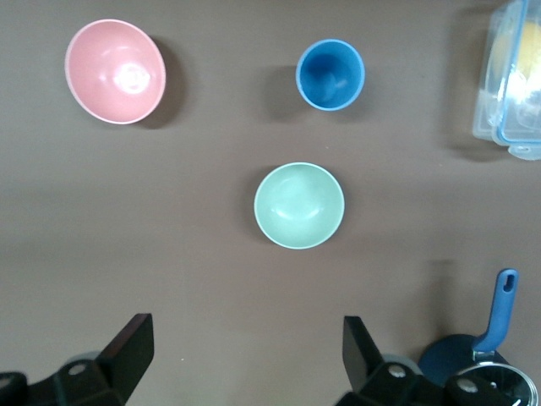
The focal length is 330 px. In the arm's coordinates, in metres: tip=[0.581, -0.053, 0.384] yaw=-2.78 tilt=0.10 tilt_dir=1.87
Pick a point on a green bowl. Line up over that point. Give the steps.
Green bowl: at (299, 198)
Where the gripper would land: (264, 192)
Gap right in the picture ~ 0.057 m
Gap up in the picture ~ -0.013 m
Picture right, in the arm's axes = (cos(yaw), sin(yaw)) = (cos(-2.78), sin(-2.78)) = (-0.935, -0.354)
Picture up, in the arm's axes = (-sin(yaw), cos(yaw)) = (0.354, -0.935)
Move = gap right * picture right + gap up * picture up = 0.057 * (-0.935, -0.354) + (-0.013) * (0.354, -0.935) = (-0.058, -0.008) m
Target = tip + move = (0.581, -0.053) + (-0.058, -0.008) = (0.523, -0.061) m
Distance to move = sqrt((-0.058)**2 + (-0.008)**2) = 0.059 m
Lined up to begin with (within 0.02 m)? 0.059 >= 0.02, so no
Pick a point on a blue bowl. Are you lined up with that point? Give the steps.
Blue bowl: at (330, 67)
Where the gripper would land: (264, 192)
Gap right in the picture ~ 0.098 m
Gap up in the picture ~ 0.184 m
Picture right, in the arm's axes = (cos(yaw), sin(yaw)) = (cos(-2.78), sin(-2.78)) = (-0.935, -0.354)
Picture up, in the arm's axes = (-sin(yaw), cos(yaw)) = (0.354, -0.935)
Move = gap right * picture right + gap up * picture up = 0.098 * (-0.935, -0.354) + 0.184 * (0.354, -0.935) = (-0.026, -0.207) m
Target = tip + move = (0.581, -0.053) + (-0.026, -0.207) = (0.555, -0.260) m
Distance to move = sqrt((-0.026)**2 + (-0.207)**2) = 0.209 m
Lined up (within 0.02 m)? 0.209 >= 0.02, so no
